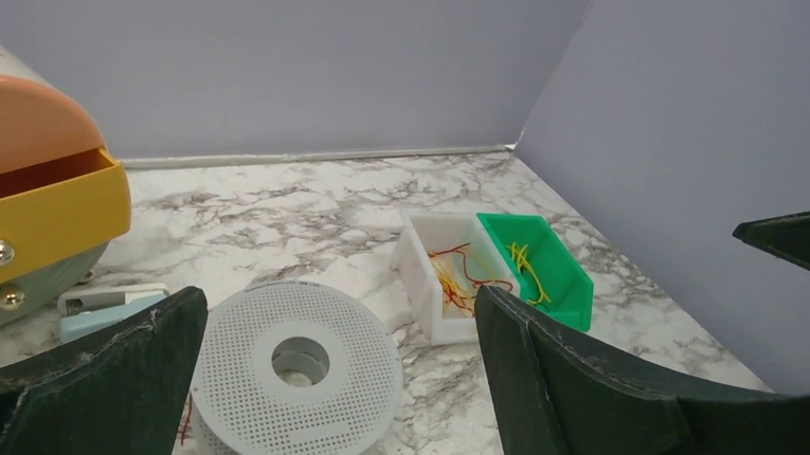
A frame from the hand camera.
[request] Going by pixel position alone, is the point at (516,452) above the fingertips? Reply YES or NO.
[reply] NO
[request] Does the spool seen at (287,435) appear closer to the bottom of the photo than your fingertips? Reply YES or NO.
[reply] YES
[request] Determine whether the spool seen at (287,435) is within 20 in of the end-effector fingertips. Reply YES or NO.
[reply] YES
